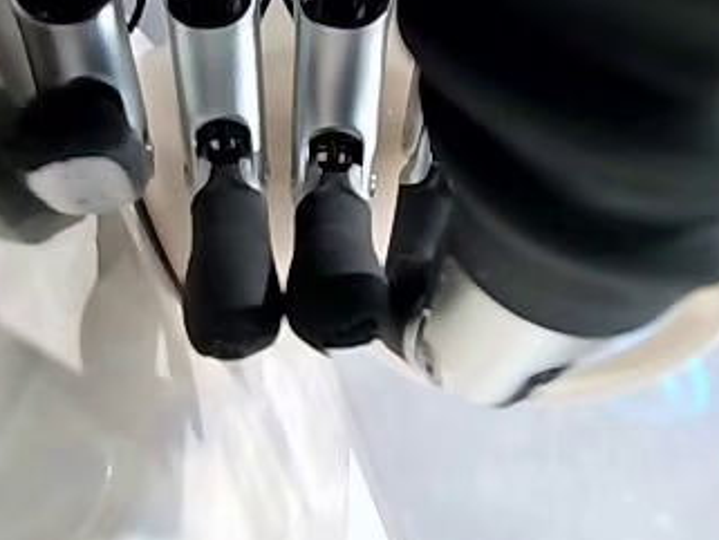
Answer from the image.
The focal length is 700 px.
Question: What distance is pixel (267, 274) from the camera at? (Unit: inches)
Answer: That's 5.4in.

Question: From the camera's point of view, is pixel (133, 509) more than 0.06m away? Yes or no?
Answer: Yes.

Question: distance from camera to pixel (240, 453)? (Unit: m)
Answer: 0.181m from the camera.

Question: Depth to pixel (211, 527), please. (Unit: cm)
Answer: Pixel (211, 527) sits about 14.8cm away.

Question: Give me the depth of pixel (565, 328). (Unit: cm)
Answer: Looks like 9.6cm.

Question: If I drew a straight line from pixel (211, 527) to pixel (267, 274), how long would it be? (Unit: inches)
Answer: Roughly 2.2in in a straight line.

